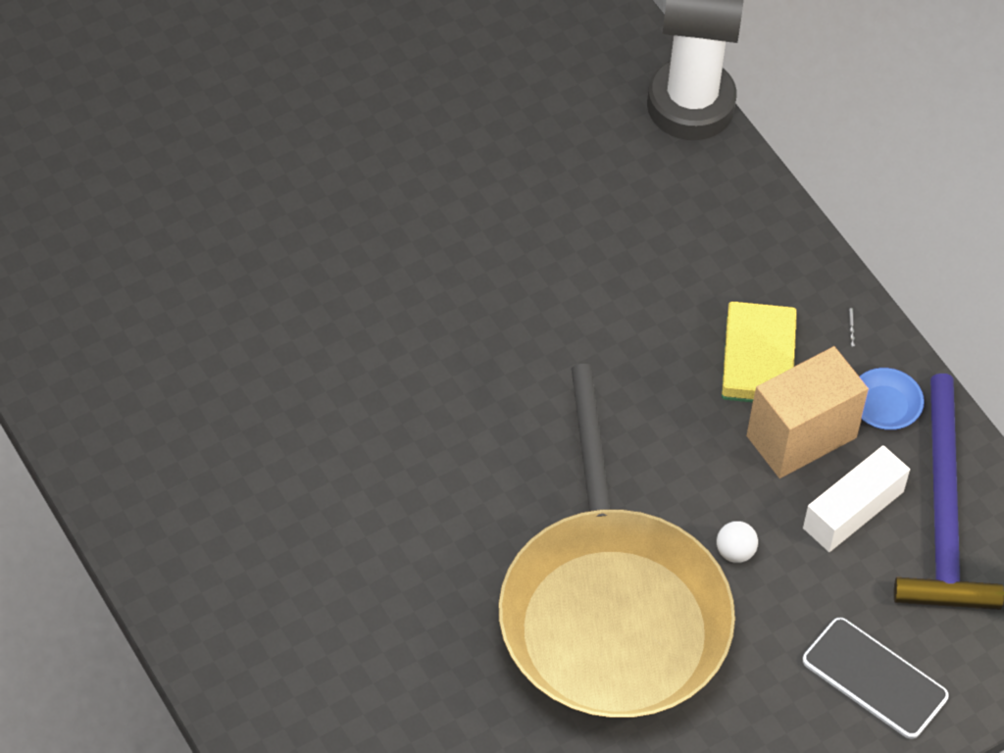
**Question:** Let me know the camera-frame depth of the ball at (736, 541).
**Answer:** 2.97 m

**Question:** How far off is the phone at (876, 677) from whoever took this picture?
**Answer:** 2.93 m

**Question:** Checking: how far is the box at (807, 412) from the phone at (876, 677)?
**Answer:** 0.29 m

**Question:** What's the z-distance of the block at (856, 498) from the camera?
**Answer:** 3.00 m

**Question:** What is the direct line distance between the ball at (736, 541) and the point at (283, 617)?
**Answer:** 0.47 m

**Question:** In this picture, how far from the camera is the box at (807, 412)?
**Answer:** 2.99 m

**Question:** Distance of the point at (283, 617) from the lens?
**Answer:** 2.95 m

